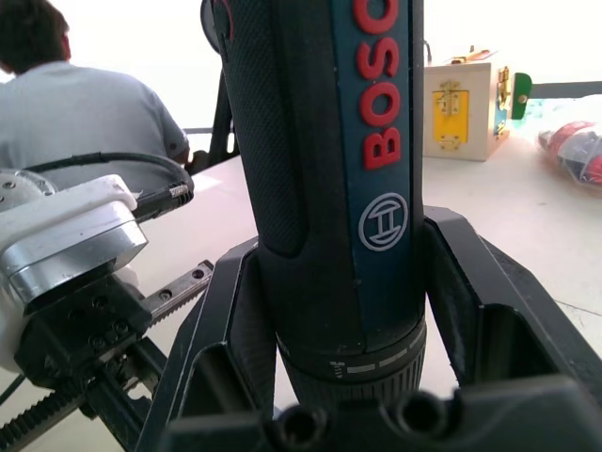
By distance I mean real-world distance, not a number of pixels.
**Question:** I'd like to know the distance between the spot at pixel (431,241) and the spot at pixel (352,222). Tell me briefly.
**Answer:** Straight line: 21 millimeters.

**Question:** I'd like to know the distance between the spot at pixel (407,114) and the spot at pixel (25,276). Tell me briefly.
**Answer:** Straight line: 113 millimeters.

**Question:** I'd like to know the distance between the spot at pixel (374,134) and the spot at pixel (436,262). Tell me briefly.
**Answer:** Straight line: 29 millimeters.

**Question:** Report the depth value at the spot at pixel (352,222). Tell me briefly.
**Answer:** Its depth is about 66 millimeters.

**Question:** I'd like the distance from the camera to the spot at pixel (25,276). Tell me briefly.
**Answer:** It's 106 millimeters away.

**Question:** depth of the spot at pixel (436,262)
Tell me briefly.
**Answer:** 73 millimeters, roughly.

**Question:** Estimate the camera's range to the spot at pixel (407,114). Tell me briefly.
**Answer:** I'd say 65 millimeters.

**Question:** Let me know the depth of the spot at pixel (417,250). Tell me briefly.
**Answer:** 77 millimeters from the camera.

